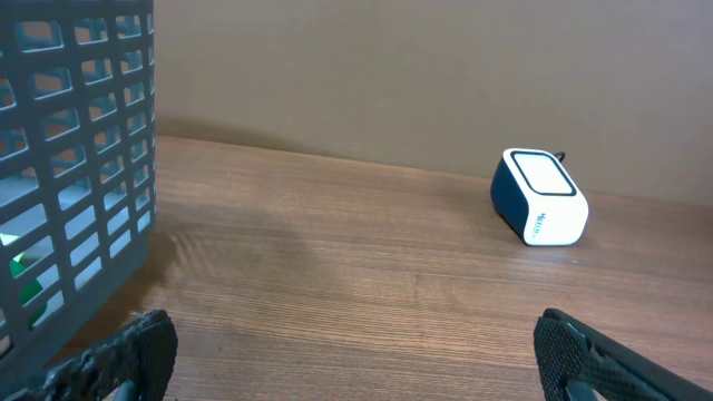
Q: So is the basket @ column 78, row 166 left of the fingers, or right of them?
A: left
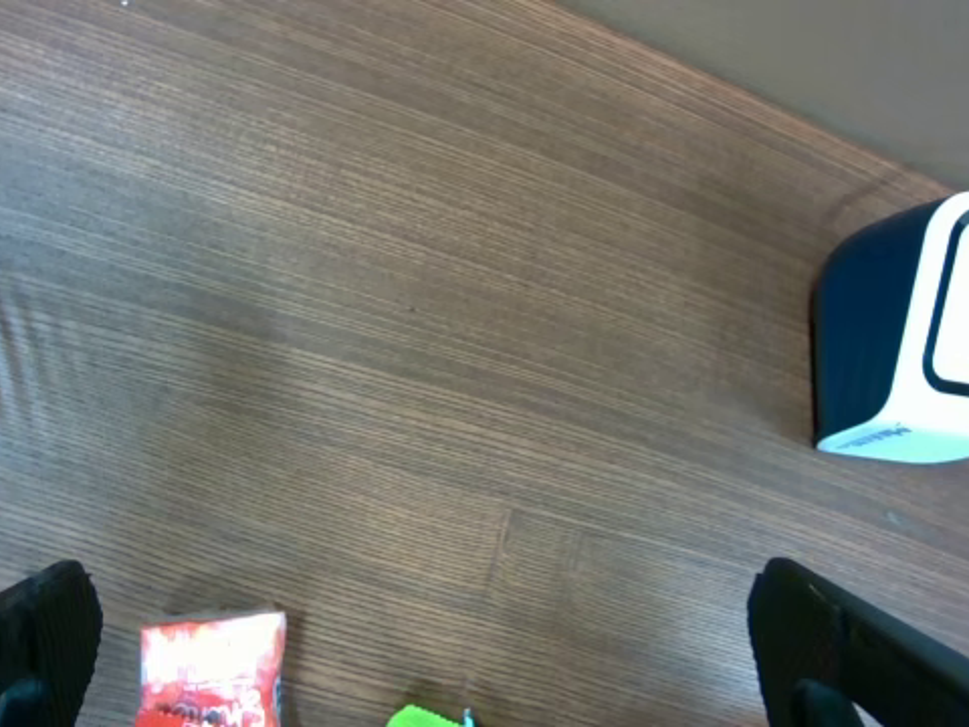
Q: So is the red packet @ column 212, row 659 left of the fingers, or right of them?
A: left
